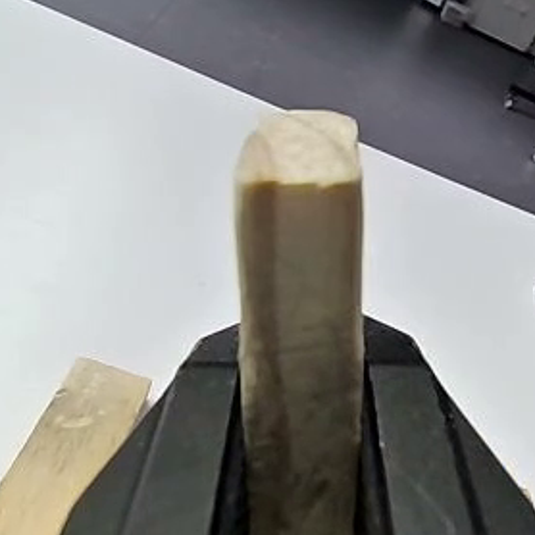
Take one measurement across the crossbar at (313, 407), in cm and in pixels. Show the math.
Physical size ≈ 1.3 cm
Opposite edges: (241, 407), (360, 407)
Apparent size = 360 - 241 = 119 px
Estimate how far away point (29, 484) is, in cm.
15.6
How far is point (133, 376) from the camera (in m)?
0.191
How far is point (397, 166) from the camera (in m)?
0.443
